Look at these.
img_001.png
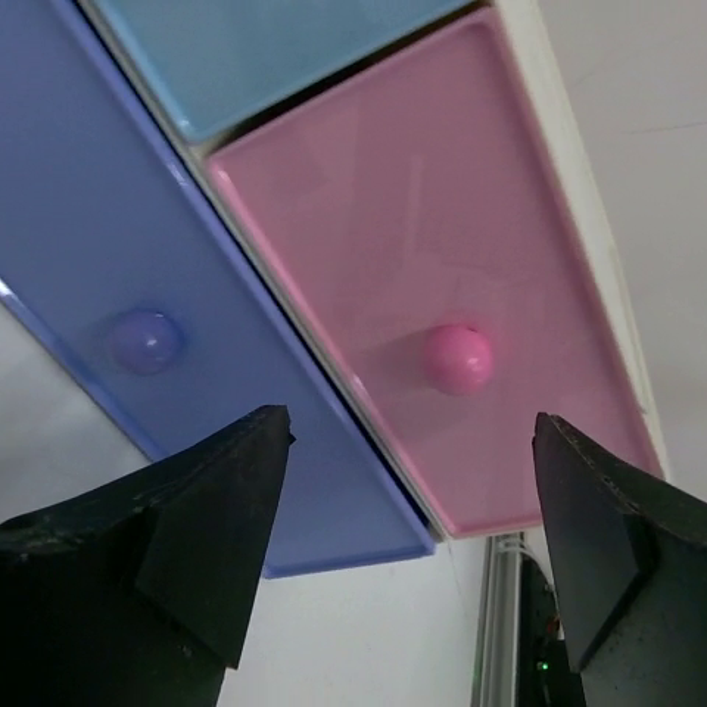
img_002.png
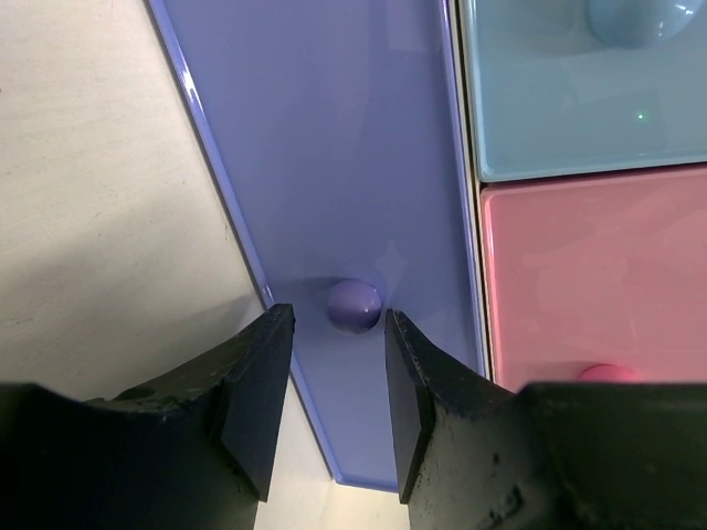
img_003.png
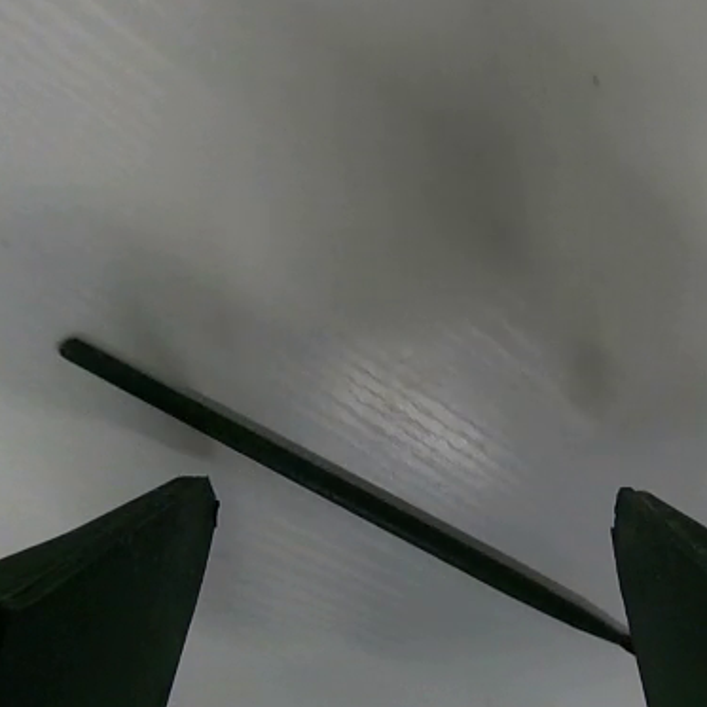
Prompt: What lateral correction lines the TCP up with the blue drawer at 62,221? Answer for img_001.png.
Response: Left 9.1 centimetres

